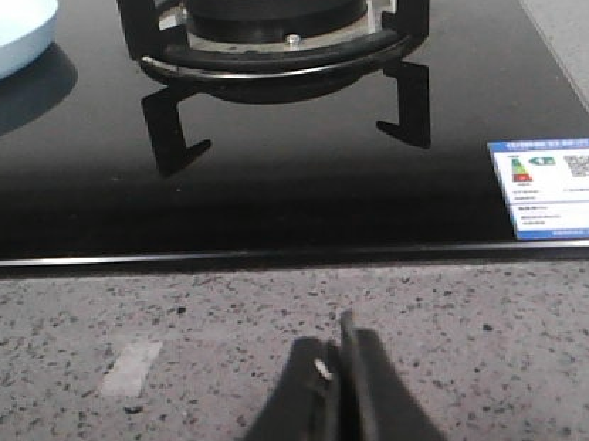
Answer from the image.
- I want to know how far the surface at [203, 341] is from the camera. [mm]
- About 206 millimeters
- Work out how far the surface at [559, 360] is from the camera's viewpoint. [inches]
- About 7.3 inches
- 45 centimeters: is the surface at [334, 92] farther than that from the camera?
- No
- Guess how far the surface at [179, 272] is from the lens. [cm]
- About 23.5 centimeters
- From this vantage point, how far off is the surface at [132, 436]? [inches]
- About 7.1 inches
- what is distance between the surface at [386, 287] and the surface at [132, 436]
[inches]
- About 3.4 inches
